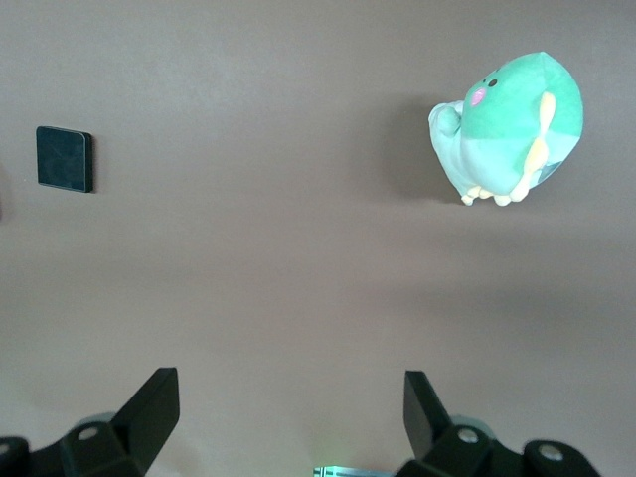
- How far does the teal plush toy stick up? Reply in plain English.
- As it sits, the teal plush toy is 7.3 inches tall.
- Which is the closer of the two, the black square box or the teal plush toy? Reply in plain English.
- Of the black square box and the teal plush toy, the lower depth value goes to the teal plush toy.
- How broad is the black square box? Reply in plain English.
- The real-world width of the black square box is close to 3.2 inches.
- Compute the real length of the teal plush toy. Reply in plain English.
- Taking its longest dimension, the teal plush toy measures about 6.4 inches.
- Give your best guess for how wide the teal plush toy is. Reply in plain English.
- To fit around the teal plush toy, the fingers should spread 4.2 inches.
